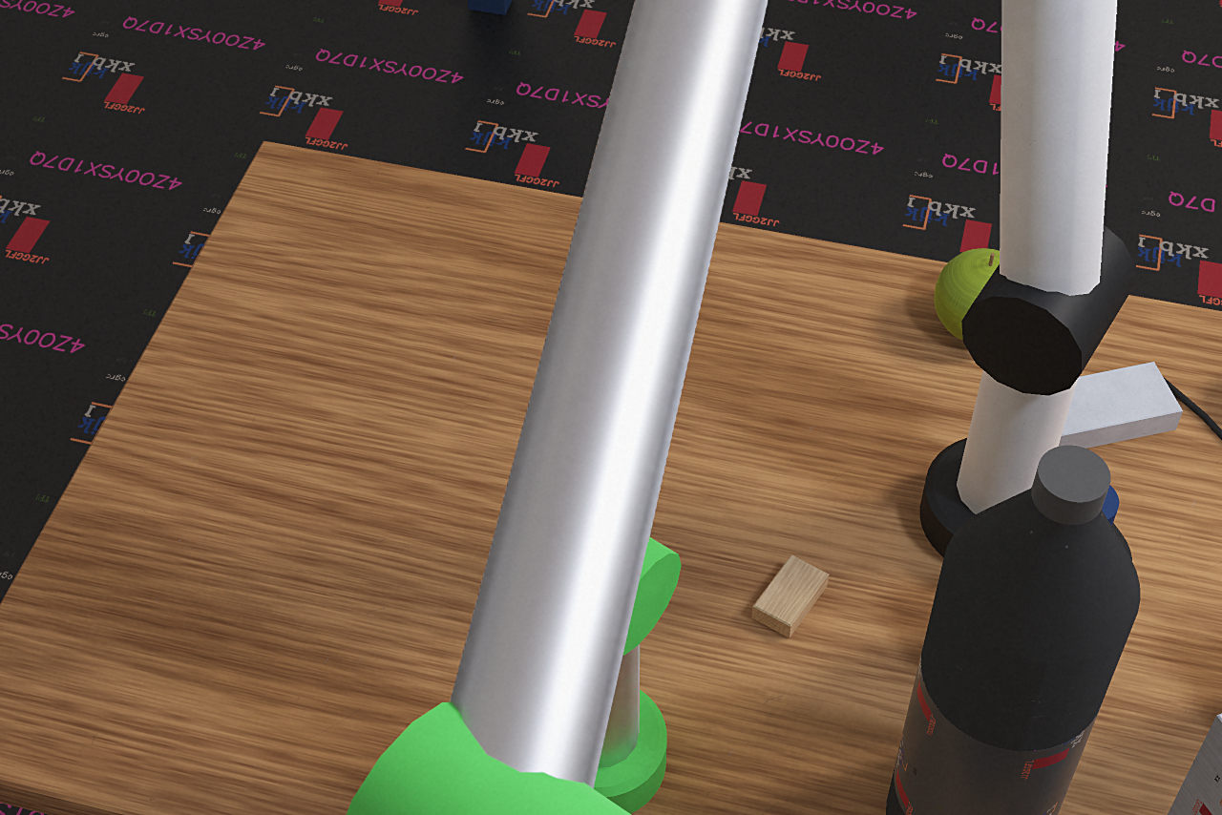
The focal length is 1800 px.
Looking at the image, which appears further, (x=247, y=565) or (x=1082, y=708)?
(x=247, y=565)

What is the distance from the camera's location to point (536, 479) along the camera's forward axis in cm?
50.1

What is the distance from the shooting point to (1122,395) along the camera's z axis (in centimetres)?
115.4

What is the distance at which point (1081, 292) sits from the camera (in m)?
0.93

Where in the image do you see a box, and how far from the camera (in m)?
(1120, 407), 1.148 m

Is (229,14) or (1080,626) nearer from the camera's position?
(1080,626)

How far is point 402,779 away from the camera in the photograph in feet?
1.50

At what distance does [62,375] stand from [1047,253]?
5.356 ft

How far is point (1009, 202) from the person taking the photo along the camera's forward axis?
899 millimetres

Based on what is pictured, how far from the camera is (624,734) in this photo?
95.2 centimetres

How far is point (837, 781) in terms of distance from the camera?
1004 millimetres

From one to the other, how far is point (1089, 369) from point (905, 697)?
289mm

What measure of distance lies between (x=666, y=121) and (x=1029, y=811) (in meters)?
0.48

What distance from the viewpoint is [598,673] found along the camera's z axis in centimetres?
48.1

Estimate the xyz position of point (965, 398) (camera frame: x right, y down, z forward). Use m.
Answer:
(0.233, -0.006, 1.180)

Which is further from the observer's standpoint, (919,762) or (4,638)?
(4,638)

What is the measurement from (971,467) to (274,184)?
56.1 centimetres

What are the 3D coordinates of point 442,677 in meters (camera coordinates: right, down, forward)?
(-0.098, 0.157, 1.048)

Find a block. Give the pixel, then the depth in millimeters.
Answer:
(790, 595), 1066 millimeters
